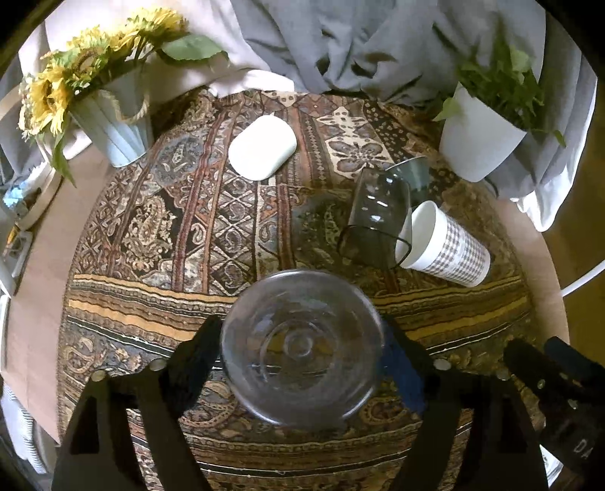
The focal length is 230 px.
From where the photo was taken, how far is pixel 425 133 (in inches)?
14.24

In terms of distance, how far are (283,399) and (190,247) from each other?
19.4 cm

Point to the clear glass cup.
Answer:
[303,348]

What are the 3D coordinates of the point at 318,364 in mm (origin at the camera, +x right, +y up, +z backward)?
(8, -49, -97)

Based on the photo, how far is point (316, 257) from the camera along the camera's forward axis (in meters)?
0.24

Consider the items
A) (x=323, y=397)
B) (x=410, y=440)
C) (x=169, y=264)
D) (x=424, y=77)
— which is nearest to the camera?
(x=323, y=397)

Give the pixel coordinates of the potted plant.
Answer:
(488,113)

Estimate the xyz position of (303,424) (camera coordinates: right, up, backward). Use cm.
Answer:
(0.1, -7.4, -8.2)

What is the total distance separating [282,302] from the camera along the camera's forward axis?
105 millimetres

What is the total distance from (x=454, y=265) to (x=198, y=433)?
0.923 ft

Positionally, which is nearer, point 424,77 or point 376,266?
point 376,266

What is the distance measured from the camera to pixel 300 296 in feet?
0.35

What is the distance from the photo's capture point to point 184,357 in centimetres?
7.5

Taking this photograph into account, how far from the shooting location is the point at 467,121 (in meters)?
0.23

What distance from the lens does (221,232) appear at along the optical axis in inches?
9.54

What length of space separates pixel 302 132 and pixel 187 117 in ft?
0.77

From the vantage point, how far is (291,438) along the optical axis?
0.497 feet

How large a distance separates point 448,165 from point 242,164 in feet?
1.11

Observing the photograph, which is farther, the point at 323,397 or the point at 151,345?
the point at 151,345
